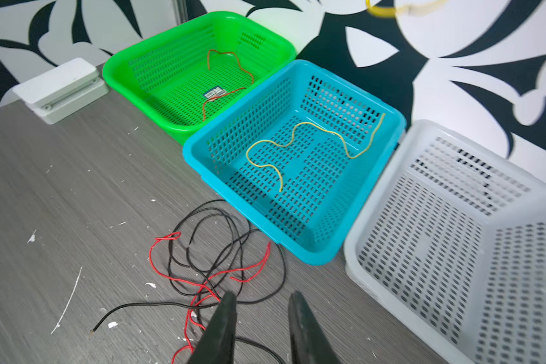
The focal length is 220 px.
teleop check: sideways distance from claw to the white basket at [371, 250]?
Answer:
7.1 inches right
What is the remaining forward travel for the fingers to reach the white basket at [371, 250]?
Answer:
8.8 inches
